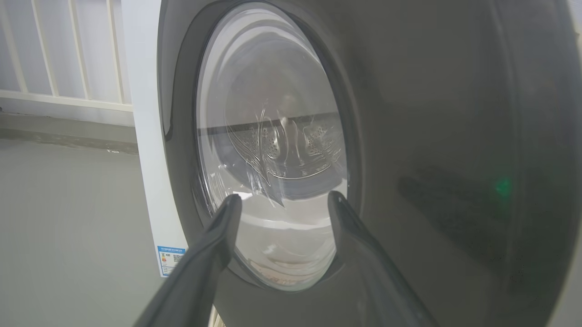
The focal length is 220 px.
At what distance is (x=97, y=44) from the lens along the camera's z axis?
3.613 feet

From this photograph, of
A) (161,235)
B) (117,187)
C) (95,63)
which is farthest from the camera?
(95,63)

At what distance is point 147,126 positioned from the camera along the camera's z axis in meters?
0.410

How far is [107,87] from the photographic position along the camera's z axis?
3.959 ft

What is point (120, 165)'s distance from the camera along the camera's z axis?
3.737 ft

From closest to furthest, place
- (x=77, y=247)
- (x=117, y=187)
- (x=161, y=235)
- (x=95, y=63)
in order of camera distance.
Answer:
1. (x=161, y=235)
2. (x=77, y=247)
3. (x=117, y=187)
4. (x=95, y=63)

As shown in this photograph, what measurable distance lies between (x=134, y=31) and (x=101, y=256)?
2.110 ft

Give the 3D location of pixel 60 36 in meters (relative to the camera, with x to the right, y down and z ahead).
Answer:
(-1.181, -0.713, 1.059)

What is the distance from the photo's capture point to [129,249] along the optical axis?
688 millimetres

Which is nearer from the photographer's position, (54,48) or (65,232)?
(65,232)

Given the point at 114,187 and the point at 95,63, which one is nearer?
the point at 114,187

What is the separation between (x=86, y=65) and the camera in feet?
3.741

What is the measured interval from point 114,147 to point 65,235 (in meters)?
0.748

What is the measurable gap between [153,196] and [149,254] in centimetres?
30.6

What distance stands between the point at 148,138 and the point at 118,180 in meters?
0.803

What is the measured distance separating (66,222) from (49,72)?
982 mm

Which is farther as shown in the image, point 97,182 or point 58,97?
point 58,97

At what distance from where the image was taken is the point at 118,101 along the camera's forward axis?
4.092ft

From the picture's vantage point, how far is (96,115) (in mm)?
1373

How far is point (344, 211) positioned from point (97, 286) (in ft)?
2.500

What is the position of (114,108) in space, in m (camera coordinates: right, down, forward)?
(-1.027, -0.387, 1.263)

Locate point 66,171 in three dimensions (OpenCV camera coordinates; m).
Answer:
(-1.068, -0.020, 1.019)

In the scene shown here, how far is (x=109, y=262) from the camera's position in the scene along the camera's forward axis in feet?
2.072
